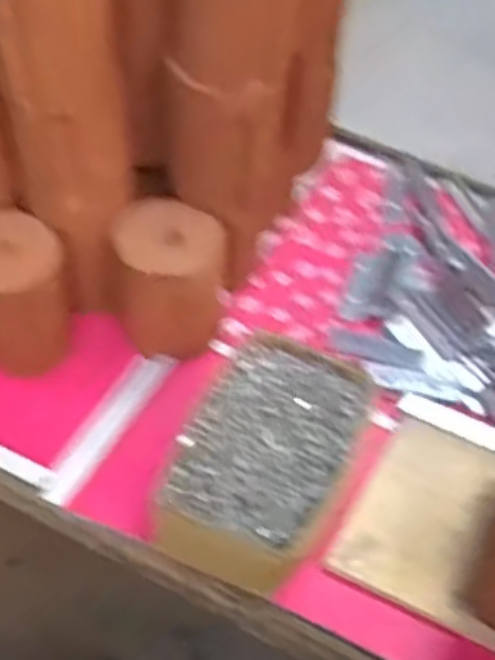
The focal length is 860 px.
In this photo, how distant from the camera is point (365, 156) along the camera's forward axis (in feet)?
2.741

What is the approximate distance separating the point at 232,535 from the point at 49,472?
15.4 cm

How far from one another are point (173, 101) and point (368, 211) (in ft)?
0.820

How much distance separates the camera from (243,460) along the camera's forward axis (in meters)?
0.571

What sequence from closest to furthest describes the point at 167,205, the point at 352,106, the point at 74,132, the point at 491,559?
the point at 491,559 → the point at 74,132 → the point at 167,205 → the point at 352,106

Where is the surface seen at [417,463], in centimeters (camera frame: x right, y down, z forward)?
(12.5, 9.8, 62.3)

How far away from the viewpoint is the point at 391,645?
56.1 centimetres

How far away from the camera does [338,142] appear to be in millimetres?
845

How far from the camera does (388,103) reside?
0.979 metres

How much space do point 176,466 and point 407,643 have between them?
197 mm

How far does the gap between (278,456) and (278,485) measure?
0.99 inches

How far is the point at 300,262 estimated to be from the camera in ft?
2.474

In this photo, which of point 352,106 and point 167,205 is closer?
point 167,205

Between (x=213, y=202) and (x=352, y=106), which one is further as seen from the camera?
(x=352, y=106)

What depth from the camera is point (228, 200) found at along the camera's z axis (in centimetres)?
65.3

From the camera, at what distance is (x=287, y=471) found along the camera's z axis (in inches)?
22.62

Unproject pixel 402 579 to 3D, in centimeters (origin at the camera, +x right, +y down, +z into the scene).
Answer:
(10.5, 16.9, 56.7)

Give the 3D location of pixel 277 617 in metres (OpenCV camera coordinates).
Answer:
(0.020, 0.193, 0.561)

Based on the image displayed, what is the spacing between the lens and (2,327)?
0.623 m

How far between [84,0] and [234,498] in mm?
307

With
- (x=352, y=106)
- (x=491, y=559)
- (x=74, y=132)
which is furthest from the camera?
(x=352, y=106)

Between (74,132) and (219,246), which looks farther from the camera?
(219,246)

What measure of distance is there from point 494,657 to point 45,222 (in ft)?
1.423
